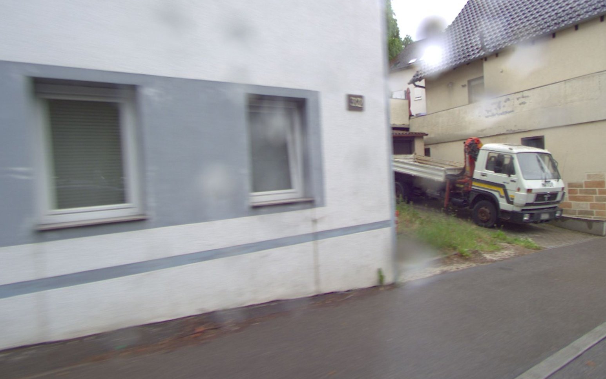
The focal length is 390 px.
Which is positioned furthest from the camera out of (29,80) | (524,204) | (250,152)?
(524,204)

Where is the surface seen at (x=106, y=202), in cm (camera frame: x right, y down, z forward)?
(-192, 13, 392)

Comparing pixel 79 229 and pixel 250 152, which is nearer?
pixel 79 229

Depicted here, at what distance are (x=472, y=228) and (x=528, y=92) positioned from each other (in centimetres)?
672

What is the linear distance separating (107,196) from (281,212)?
5.98 ft

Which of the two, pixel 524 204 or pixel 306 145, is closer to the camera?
pixel 306 145

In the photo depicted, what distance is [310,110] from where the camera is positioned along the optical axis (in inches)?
192

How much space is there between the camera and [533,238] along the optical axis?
31.1ft

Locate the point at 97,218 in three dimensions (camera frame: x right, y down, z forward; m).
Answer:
(-1.93, 0.26, 3.77)

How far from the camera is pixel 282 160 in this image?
5.24m

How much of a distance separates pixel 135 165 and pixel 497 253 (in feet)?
22.2

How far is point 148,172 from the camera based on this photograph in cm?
381

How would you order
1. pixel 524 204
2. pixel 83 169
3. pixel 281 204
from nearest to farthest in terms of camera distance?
pixel 83 169 < pixel 281 204 < pixel 524 204

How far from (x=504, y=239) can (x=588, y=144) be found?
5.51 meters

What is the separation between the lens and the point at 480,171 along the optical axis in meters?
10.9

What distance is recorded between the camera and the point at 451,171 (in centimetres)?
1193

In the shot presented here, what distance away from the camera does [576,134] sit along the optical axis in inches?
478

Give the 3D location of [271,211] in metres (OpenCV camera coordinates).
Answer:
(-0.36, 0.24, 4.56)

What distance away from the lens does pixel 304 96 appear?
4.87m

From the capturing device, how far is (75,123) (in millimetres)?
3849

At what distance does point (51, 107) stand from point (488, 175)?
10214 mm

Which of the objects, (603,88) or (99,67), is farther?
(603,88)

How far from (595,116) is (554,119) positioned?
126cm
